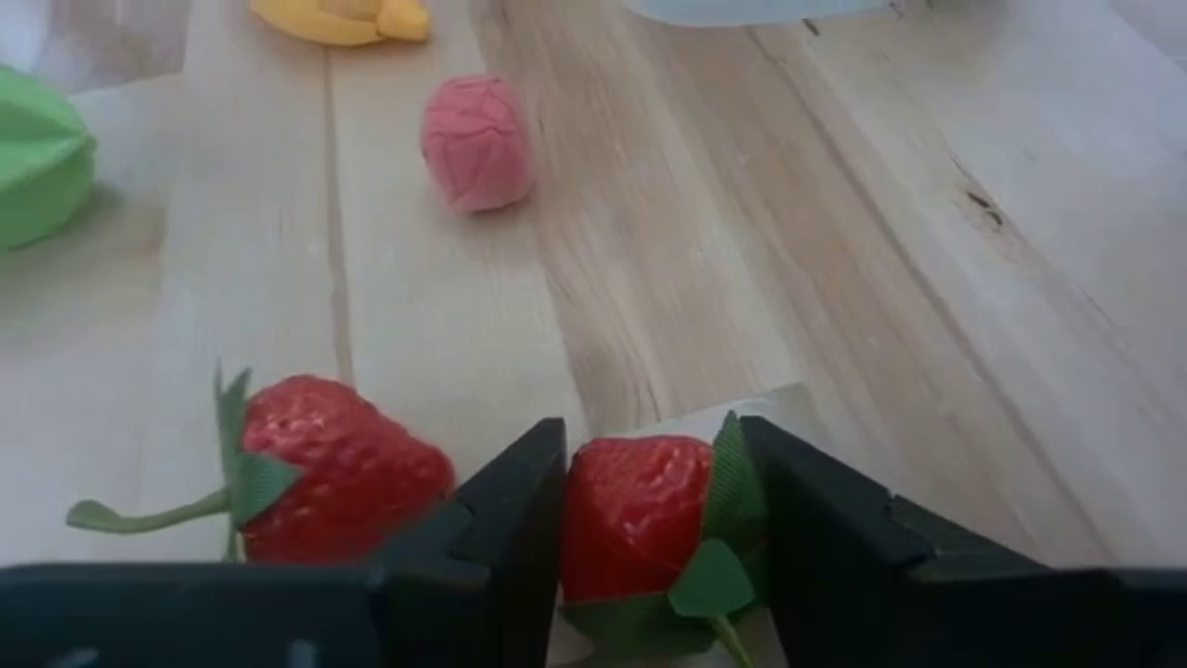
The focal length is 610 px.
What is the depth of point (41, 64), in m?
0.184
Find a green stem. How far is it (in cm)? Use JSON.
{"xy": [88, 516], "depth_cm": 11.2}
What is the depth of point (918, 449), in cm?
11.2
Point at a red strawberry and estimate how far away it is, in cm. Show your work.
Pixel: (637, 488)
Opposite edges: (637, 438), (637, 592)
Span in the image = 592 - 438 = 154 px
Real span ≈ 2.3 cm
Depth = focal length · real span / span in the image = 610 · 2.3 / 154 = 9.1 cm
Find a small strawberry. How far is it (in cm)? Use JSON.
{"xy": [331, 474], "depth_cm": 8.7}
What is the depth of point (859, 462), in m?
0.111
